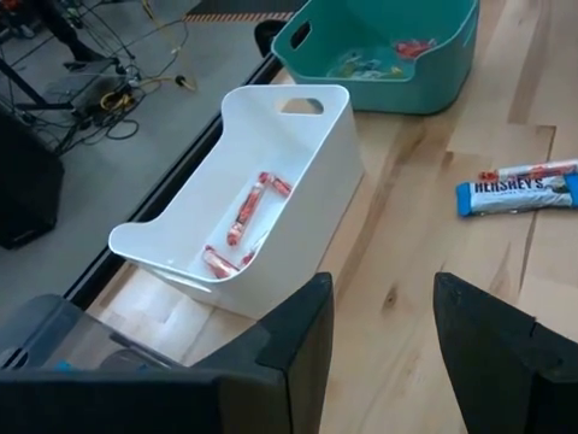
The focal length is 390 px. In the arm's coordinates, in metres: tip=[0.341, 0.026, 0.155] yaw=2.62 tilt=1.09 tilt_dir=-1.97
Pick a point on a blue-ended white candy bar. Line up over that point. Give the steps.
Blue-ended white candy bar: at (555, 192)
Spot straight below the gripper: (434, 431)
Error right in the picture: about 0.113 m
Error up in the picture: about 0.149 m
Picture right, in the arm's axes = (cos(yaw), sin(yaw)) = (cos(2.62), sin(2.62)) = (-0.867, 0.498)
Picture up, in the arm's axes = (-sin(yaw), cos(yaw)) = (-0.498, -0.867)
Move = error right * picture right + error up * picture up = 0.113 * (-0.867, 0.498) + 0.149 * (-0.498, -0.867) = (-0.172, -0.073) m
Goal = tip + move = (0.341, 0.026) + (-0.172, -0.073) = (0.169, -0.047) m
Length of the move = sqrt((-0.172)^2 + (-0.073)^2) = 0.187 m
Lined up before the move (within 0.02 m)? 0.187 >= 0.02, so no
